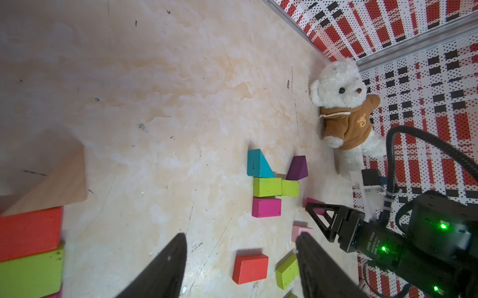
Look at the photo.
I need to move sideways to line up with the lime brick at [268, 186], and the move is 46 millimeters right.
In the gripper's forward direction, the gap from the tips to the lime brick at [268, 186] measures 167 millimeters.
